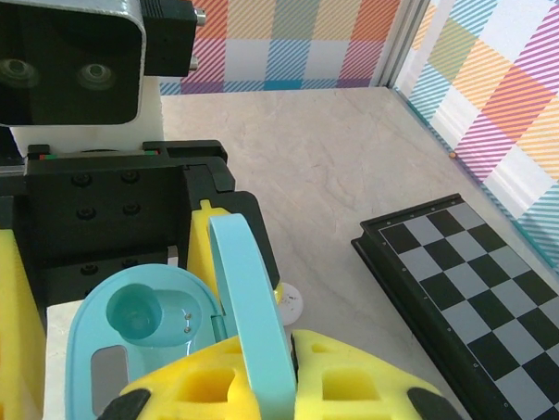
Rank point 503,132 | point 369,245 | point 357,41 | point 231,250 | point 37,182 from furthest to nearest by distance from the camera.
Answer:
1. point 357,41
2. point 503,132
3. point 369,245
4. point 37,182
5. point 231,250

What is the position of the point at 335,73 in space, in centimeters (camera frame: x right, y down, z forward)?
(12.5, -30.3, 81.5)

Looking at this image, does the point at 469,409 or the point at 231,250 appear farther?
the point at 469,409

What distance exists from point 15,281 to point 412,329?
0.42m

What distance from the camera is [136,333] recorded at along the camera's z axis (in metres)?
0.10

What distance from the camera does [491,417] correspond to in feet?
1.15

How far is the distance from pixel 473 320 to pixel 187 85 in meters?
0.63

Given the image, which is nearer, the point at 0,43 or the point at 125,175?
the point at 0,43

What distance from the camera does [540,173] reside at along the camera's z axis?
1.816 feet

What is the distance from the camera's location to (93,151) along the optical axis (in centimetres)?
13.6

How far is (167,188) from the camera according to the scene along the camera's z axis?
14.3 centimetres

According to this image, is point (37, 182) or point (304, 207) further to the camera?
point (304, 207)

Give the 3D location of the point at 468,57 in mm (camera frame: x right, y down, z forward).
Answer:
(336, -271, 649)

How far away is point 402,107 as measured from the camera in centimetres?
76.3

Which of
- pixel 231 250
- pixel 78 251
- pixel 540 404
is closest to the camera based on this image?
pixel 231 250

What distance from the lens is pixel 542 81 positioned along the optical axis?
537 millimetres

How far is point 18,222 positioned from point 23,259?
0.01m

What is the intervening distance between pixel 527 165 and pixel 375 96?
1.055 ft

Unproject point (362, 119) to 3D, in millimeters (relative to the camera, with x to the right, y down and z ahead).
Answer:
(160, -175, 708)

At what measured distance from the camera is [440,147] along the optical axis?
27.02 inches

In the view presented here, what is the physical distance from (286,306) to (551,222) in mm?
433

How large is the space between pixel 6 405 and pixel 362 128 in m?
0.67

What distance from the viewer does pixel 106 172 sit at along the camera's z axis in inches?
5.04
